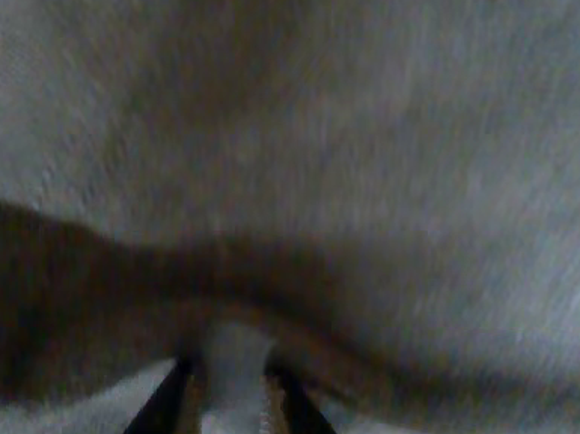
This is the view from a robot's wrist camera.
[request] Before approaching the fabric seen at (357,145), how far must I move horizontally and vertically to be lined up?
[reply] 20 mm to the right and 48 mm up
